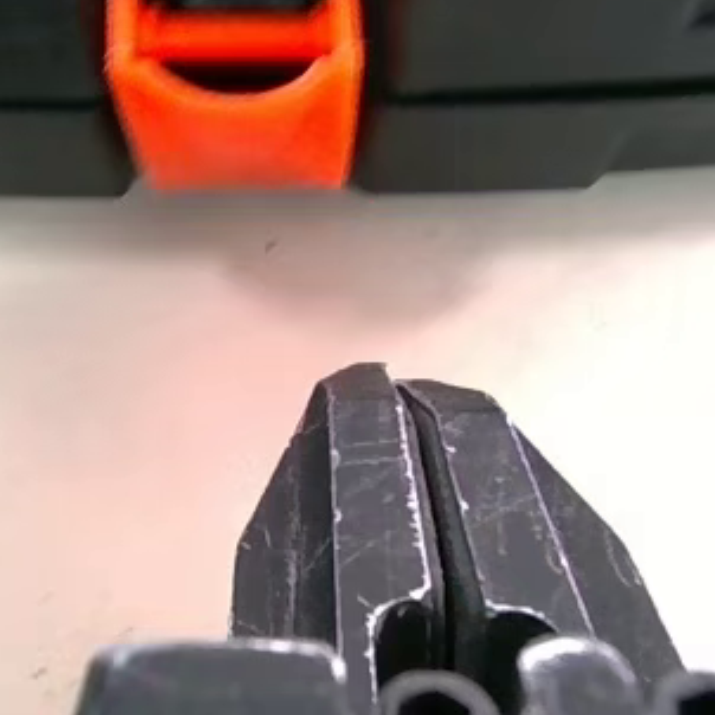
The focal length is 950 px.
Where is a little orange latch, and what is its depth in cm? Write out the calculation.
Pixel: (202, 140)
Edges: (110, 89), (361, 86)
Apparent size = √((361 − 110)² + (89 − 86)²) = 251 px
Actual size ≈ 2.9 cm
Distance = focal length × actual size ÷ apparent size = 950 × 2.9 ÷ 251 = 11.0 cm
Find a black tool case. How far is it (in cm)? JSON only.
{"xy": [543, 60], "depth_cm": 12.0}
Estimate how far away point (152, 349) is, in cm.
13.4
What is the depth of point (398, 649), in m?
0.06
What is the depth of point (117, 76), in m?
0.11
